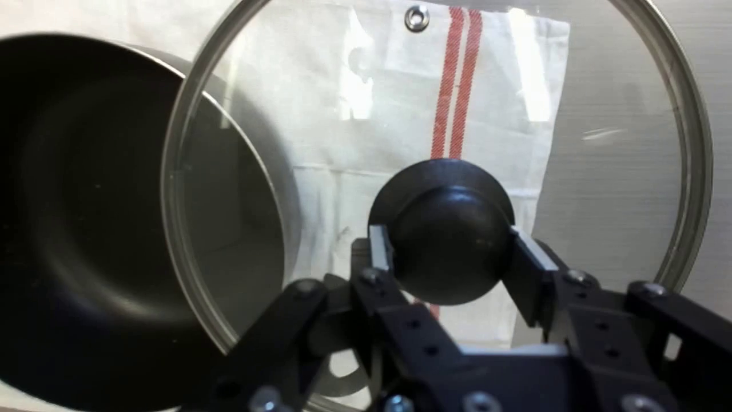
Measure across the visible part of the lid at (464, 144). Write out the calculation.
Real span ≈ 24.6 cm
Opposite edges: (162, 185), (704, 113)
Apparent span = √((704 - 162)² + (185 - 113)²) = 547 px
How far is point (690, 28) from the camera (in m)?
0.31
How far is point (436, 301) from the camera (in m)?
0.16
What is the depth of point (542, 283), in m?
0.13
